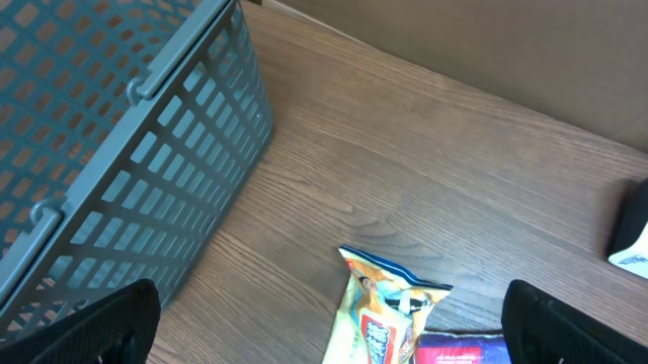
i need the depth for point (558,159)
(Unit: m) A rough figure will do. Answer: It's roughly 0.45 metres from the lens.
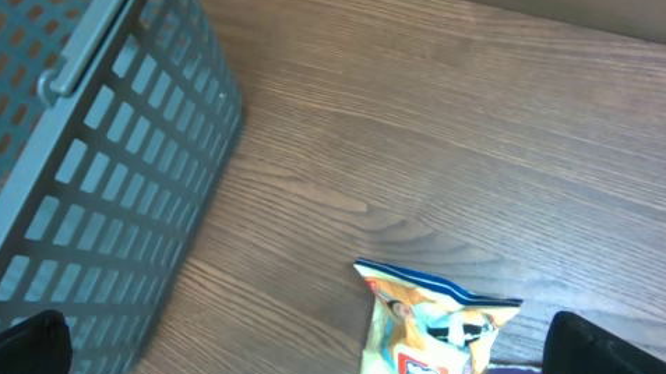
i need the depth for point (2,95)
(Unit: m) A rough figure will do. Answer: It's roughly 0.45 metres from the lens.
